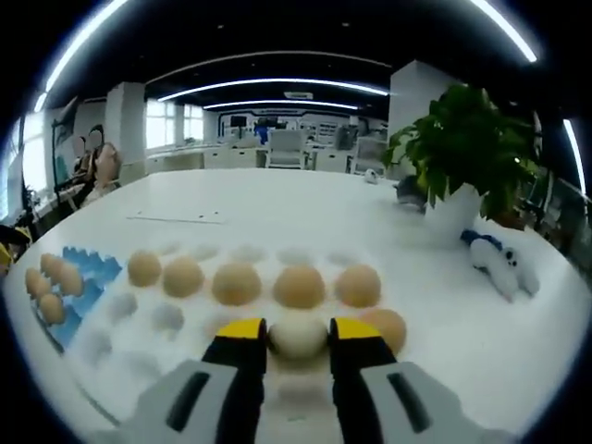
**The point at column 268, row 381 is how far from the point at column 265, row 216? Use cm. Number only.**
31.3

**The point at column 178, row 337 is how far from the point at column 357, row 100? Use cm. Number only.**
690.3

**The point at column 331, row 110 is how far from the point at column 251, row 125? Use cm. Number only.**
270.1

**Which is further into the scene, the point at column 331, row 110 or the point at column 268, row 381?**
point at column 331, row 110

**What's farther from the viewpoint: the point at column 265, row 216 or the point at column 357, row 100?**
point at column 357, row 100

